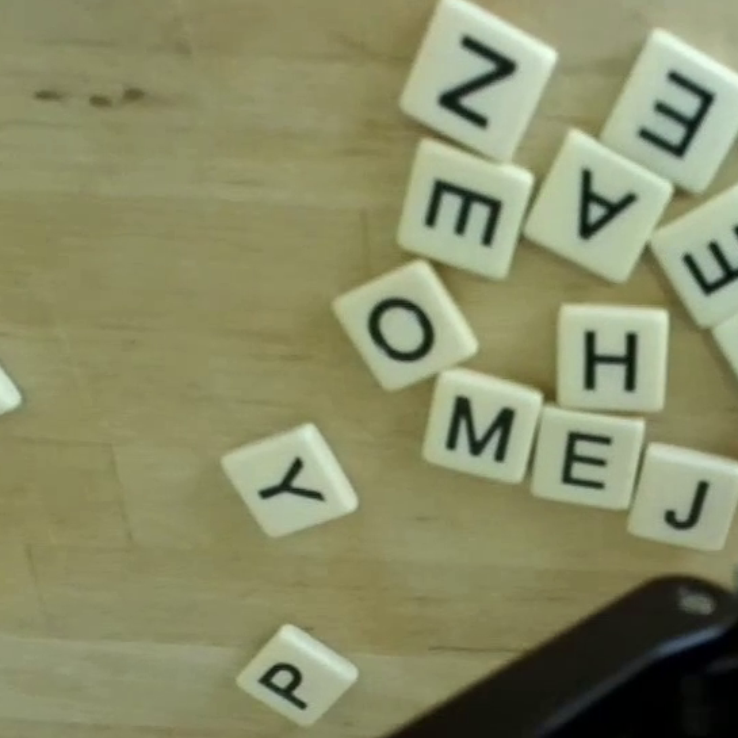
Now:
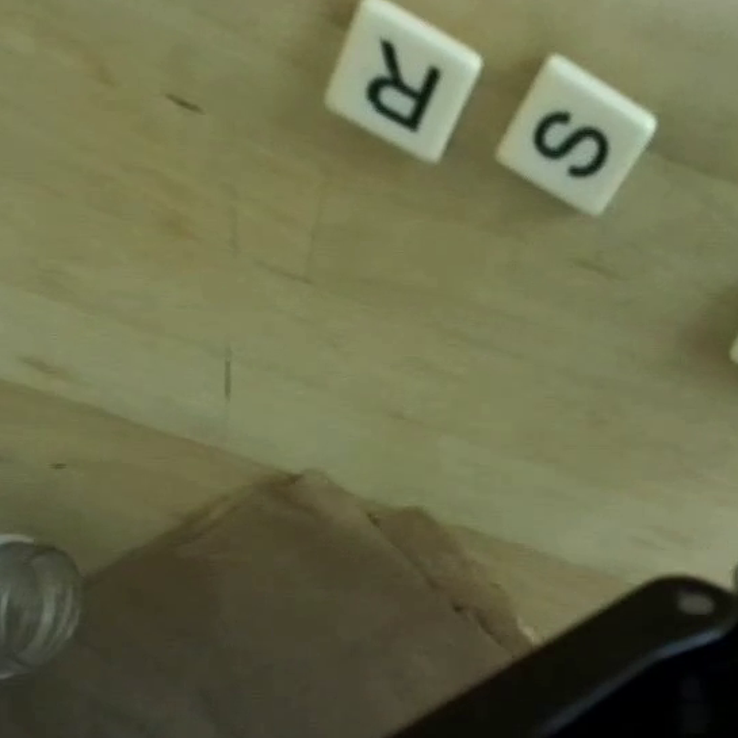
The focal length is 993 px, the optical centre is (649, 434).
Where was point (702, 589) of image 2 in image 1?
on the gripper
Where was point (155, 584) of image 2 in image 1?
out of view
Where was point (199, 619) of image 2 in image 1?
out of view
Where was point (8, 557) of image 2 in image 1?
out of view
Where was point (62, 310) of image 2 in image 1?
out of view
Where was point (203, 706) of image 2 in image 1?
out of view
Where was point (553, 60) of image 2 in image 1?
out of view
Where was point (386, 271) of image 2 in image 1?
out of view
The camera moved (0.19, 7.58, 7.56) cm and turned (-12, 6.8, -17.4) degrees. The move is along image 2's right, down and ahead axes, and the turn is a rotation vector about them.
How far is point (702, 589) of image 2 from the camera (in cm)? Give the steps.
Same point in image 1: it moves with the camera, so can't triangulate
Depth ≈ 12.2 cm
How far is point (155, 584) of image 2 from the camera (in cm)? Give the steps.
Same point in image 1: out of view, so can't triangulate
Depth ≈ 22.7 cm
